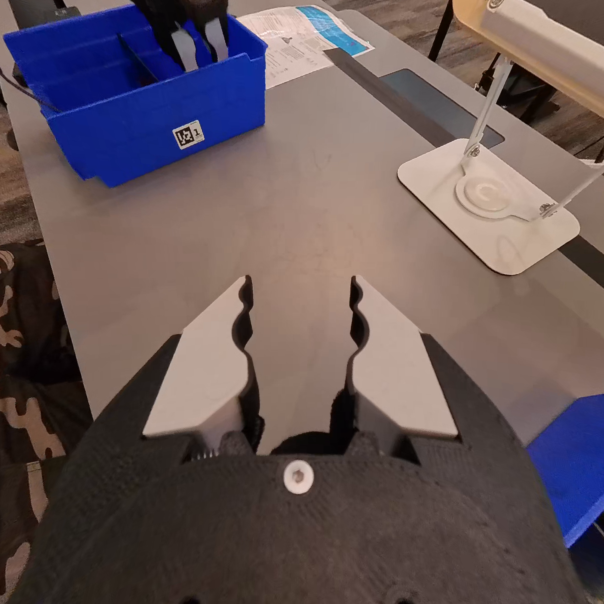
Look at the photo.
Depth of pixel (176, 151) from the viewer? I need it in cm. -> 37.7 centimeters
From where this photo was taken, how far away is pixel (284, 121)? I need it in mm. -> 436 millimeters
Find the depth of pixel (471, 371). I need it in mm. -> 273 millimeters
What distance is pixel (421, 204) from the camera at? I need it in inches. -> 14.5 inches
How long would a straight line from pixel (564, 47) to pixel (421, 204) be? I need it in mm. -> 180 millimeters
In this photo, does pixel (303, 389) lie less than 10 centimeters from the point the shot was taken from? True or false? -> false
